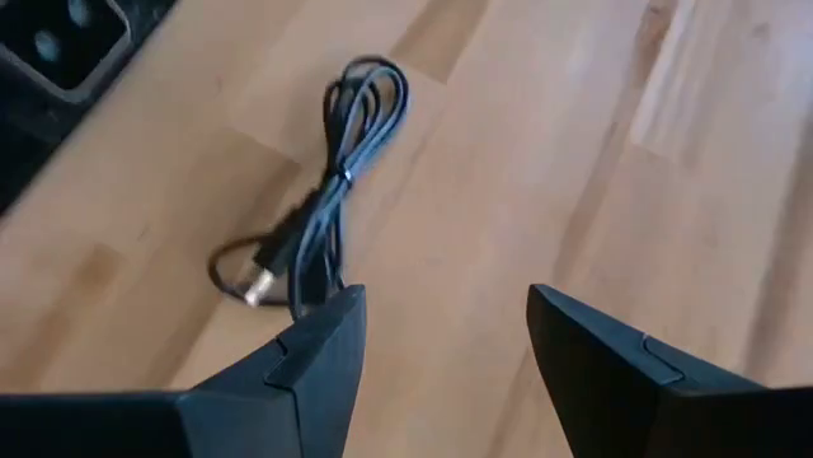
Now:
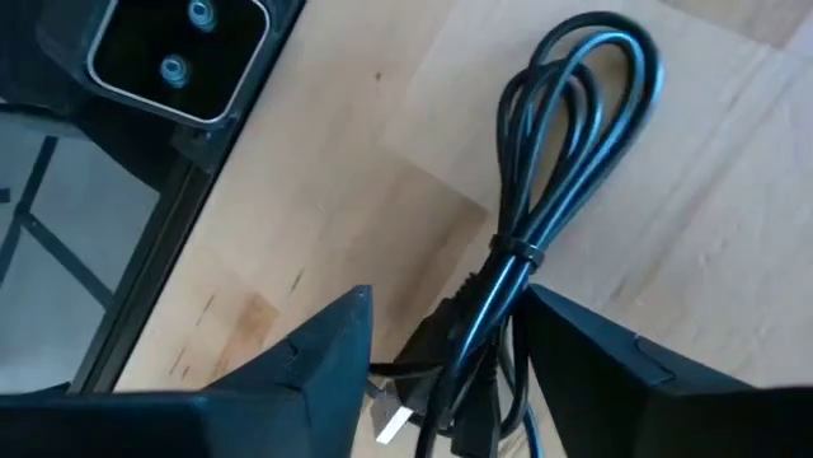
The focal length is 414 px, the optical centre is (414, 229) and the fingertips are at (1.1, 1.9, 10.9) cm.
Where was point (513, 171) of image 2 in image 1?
[336, 131]
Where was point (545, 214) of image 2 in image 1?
[355, 155]
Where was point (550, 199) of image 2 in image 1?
[357, 149]
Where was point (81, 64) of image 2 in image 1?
out of view
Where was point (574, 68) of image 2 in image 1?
[369, 82]
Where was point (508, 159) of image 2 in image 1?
[333, 124]
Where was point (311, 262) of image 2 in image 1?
[156, 214]
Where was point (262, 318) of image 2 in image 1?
[107, 267]
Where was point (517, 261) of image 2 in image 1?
[339, 179]
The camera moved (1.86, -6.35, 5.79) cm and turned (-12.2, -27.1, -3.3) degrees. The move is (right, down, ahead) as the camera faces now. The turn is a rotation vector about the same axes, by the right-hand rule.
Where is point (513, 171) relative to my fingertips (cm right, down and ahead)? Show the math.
Match in image 1: (336, 131)
Lens distortion: small
Without the rotation = (336, 131) rotated by (12.2, 27.1, 3.3) degrees = (548, 26)
Disparity in y = 26 - 171 = -145 px
Pixels from centre = 26 - 229 = -203 px
Depth = (focal length · move down - pixels from centre · move ahead) / disparity = (414 · (-6.35) - (-203) · 5.79) / (-145) = (-2628.9 - (-1175.37)) / (-145) = -1453.53 / (-145) = 10.0 cm
Right of the camera = (x - centre x) · depth / focal length = (513 - 414) · 10.0 / 414 = 2.4 cm
Down from the camera = (y - centre y) · depth / focal length = (171 - 229) · 10.0 / 414 = -1.4 cm
From the fingertips = (right, down, depth) - fingertips = (2.4, -1.4, 10.0) - (1.1, 1.9, 10.9) = (1.3, -3.3, -0.9) cm
Between the fingers? no
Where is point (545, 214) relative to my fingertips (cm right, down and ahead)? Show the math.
Match in image 1: (355, 155)
Lens distortion: small
Without the rotation = (355, 155) rotated by (12.2, 27.1, 3.3) degrees = (568, 53)
Disparity in y = 53 - 214 = -161 px
Pixels from centre = 53 - 229 = -176 px
Depth = (focal length · move down - pixels from centre · move ahead) / disparity = (414 · (-6.35) - (-176) · 5.79) / (-161) = (-2628.9 - (-1019.04)) / (-161) = -1609.86 / (-161) = 10.0 cm
Right of the camera = (x - centre x) · depth / focal length = (545 - 414) · 10.0 / 414 = 3.2 cm
Down from the camera = (y - centre y) · depth / focal length = (214 - 229) · 10.0 / 414 = -0.4 cm
From the fingertips = (right, down, depth) - fingertips = (3.2, -0.4, 10.0) - (1.1, 1.9, 10.9) = (2.1, -2.3, -0.9) cm
Between the fingers? no
